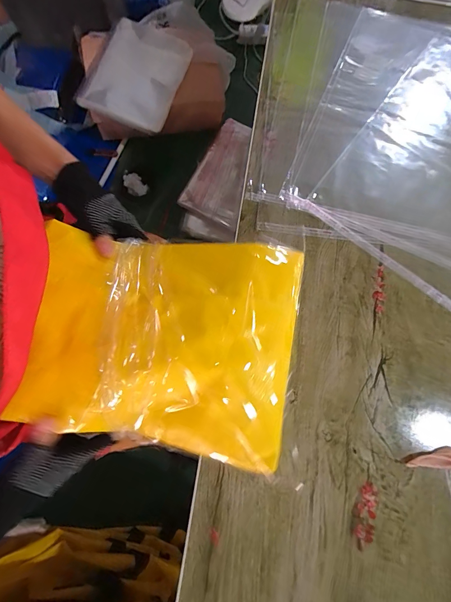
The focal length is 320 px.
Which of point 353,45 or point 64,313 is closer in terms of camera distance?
point 64,313

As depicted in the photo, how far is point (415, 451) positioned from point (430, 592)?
0.521ft

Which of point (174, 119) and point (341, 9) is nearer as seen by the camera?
point (341, 9)

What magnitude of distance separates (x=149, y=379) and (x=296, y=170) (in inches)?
15.23

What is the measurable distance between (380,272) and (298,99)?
329 mm

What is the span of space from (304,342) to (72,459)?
12.30 inches

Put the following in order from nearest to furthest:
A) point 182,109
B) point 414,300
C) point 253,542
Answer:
point 253,542
point 414,300
point 182,109

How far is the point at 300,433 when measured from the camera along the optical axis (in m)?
0.41

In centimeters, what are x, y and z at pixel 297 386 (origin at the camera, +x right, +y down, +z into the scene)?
(9.7, 11.5, 42.5)

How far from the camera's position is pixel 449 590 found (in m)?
0.38

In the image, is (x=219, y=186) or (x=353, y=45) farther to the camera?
(x=219, y=186)

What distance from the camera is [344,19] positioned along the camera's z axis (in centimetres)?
58.2

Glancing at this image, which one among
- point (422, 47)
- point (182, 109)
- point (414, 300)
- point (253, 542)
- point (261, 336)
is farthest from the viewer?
point (182, 109)

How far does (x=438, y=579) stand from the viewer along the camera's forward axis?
1.265ft

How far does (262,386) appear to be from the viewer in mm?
322

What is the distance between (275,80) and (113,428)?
599mm

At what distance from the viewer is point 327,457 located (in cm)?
41.0

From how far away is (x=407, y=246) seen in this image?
1.564 ft

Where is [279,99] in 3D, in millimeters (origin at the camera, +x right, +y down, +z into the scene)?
(91, -340, 533)

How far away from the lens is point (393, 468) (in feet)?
1.34

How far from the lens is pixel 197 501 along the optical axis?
1.283 feet

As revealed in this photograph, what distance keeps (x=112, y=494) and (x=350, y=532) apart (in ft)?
1.91

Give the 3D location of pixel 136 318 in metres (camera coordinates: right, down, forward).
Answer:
(-0.094, 0.018, 0.331)
